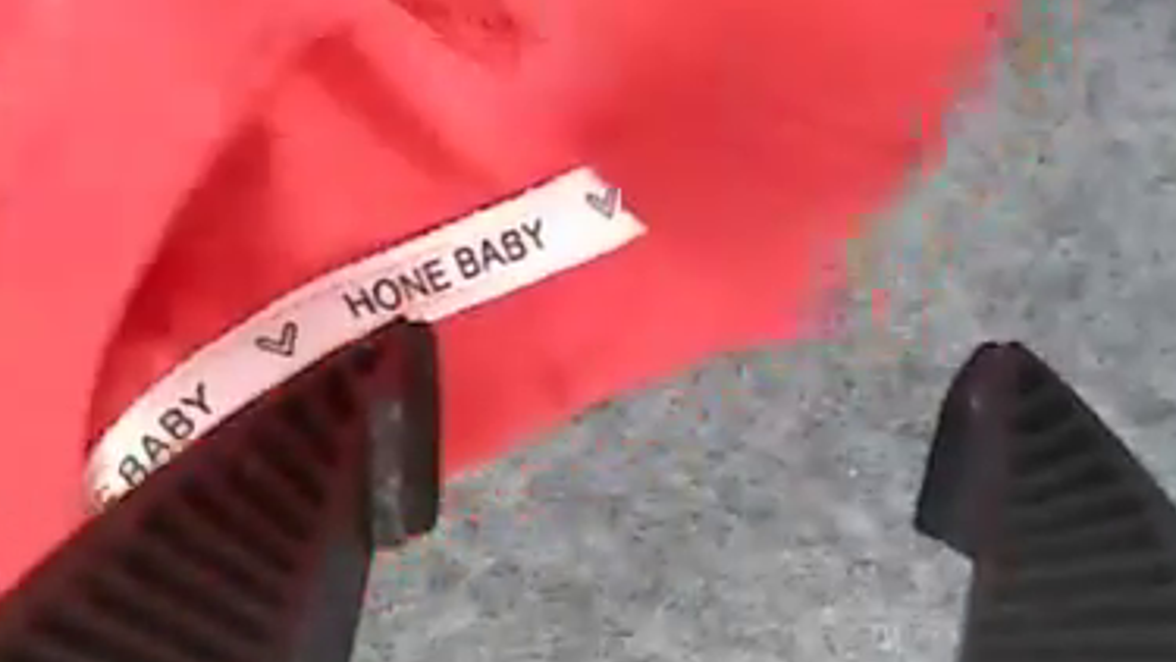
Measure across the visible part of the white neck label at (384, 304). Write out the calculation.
True span ≈ 7.3 cm
Edges: (93, 450), (615, 190)
Span in the image = √((615 - 93)² + (450 - 190)²) = 583 px
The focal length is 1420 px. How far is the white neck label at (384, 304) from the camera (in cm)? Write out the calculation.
Depth = focal length · true span / span in the image = 1420 · 7.3 / 583 = 17.8 cm
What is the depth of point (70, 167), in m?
0.162
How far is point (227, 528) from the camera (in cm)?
10.4
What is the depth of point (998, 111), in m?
0.157
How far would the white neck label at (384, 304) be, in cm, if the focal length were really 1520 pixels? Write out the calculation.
Depth = focal length · true span / span in the image = 1520 · 7.3 / 583 = 19.0 cm
